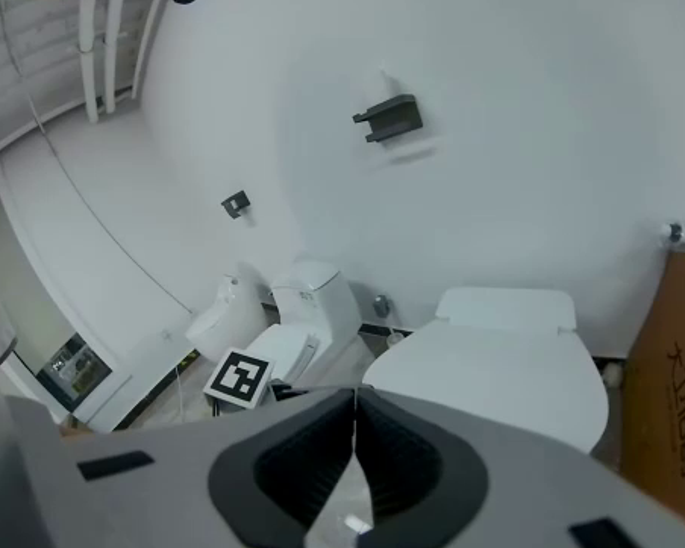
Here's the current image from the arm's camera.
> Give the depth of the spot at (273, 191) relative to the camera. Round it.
117 centimetres
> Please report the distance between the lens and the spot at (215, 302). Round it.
184 centimetres
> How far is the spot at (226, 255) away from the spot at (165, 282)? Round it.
68 centimetres
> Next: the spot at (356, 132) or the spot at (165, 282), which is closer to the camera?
the spot at (356, 132)
